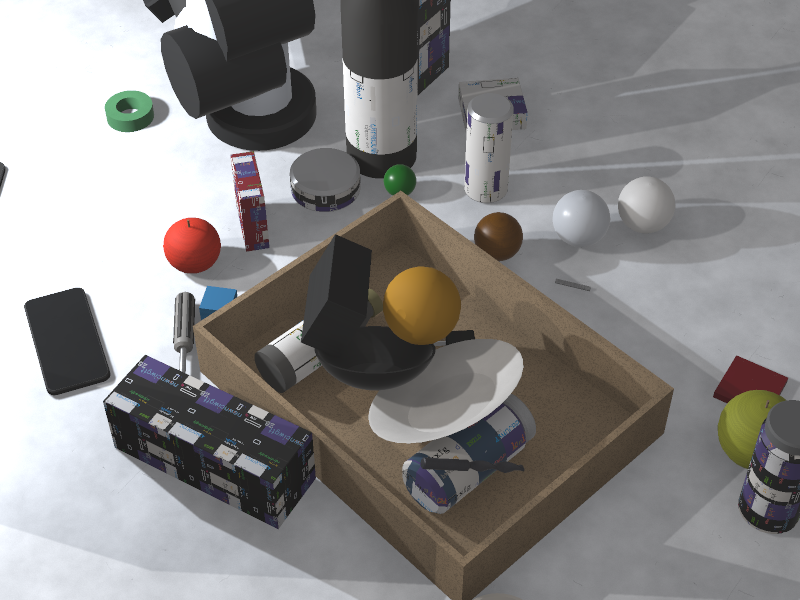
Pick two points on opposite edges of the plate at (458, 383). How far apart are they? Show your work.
True size ≈ 16.6 cm
Edge pixels: (383, 438), (511, 346)
Size in the image = √((511 − 383)² + (438 − 346)²) = 158 px
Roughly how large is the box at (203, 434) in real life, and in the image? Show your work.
True size ≈ 21.8 cm
Edge pixels: (113, 390), (308, 487)
Size in the image = √((308 − 113)² + (487 − 390)²) = 218 px
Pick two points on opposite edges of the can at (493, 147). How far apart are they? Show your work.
True size ≈ 5.1 cm
Edge pixels: (466, 147), (510, 148)
Size in the image = √((510 − 466)² + (148 − 147)²) = 44 px
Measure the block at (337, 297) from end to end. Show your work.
True size ≈ 12.8 cm
Edge pixels: (330, 354), (345, 239)
Size in the image = √((345 − 330)² + (354 − 239)²) = 116 px
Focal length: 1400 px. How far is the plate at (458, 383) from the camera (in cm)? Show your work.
Depth = focal length × true size / size in the image = 1400 × 16.6 / 158 = 147.1 cm
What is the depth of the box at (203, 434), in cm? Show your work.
Depth = focal length × true size / size in the image = 1400 × 21.8 / 218 = 140.0 cm
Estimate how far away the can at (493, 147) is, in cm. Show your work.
Depth = focal length × true size / size in the image = 1400 × 5.1 / 44 = 162.3 cm
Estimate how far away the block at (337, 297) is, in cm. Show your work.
Depth = focal length × true size / size in the image = 1400 × 12.8 / 116 = 154.5 cm
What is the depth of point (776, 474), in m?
1.31
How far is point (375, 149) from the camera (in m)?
1.69
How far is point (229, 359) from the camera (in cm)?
143.7
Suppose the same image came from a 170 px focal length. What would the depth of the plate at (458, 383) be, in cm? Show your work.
Depth = focal length × true size / size in the image = 170 × 16.6 / 158 = 17.9 cm
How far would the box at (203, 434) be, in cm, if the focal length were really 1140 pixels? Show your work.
Depth = focal length × true size / size in the image = 1140 × 21.8 / 218 = 114.0 cm
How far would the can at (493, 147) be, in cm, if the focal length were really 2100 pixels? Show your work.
Depth = focal length × true size / size in the image = 2100 × 5.1 / 44 = 243.4 cm
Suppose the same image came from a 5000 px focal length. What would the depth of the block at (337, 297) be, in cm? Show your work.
Depth = focal length × true size / size in the image = 5000 × 12.8 / 116 = 551.7 cm
